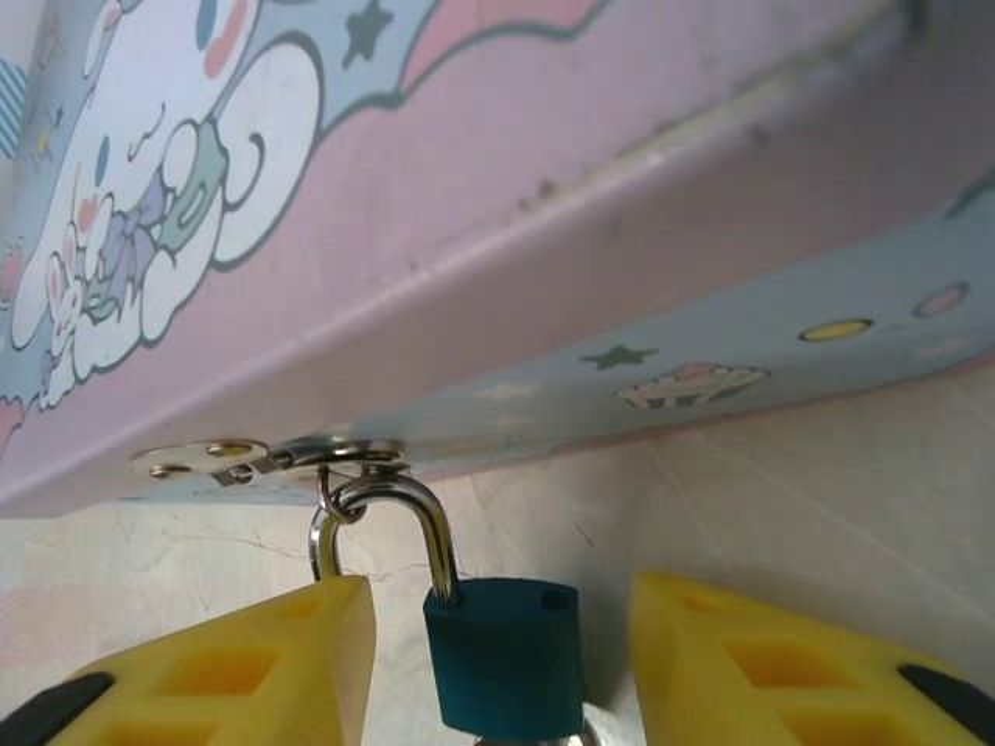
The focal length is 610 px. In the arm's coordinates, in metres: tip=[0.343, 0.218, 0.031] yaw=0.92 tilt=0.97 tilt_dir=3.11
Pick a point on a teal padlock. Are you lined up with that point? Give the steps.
Teal padlock: pixel (506, 655)
Spot straight below the gripper: (511, 604)
Gap right in the image ≈ -0.001 m
Gap up in the image ≈ -0.007 m
Image right, in the arm's axes = (cos(yaw), sin(yaw)) = (cos(0.92), sin(0.92)) = (0.606, 0.796)
Image up, in the arm's axes = (-sin(yaw), cos(yaw)) = (-0.796, 0.606)
Move = gap right * image right + gap up * image up = -0.001 * (0.606, 0.796) + (-0.007) * (-0.796, 0.606) = (0.005, -0.005) m
New position = tip + move = (0.343, 0.218) + (0.005, -0.005) = (0.348, 0.213) m
Distance to move = sqrt(0.005^2 + (-0.005)^2) = 0.007 m
Lined up (within 0.02 m)? 0.007 < 0.02, so yes
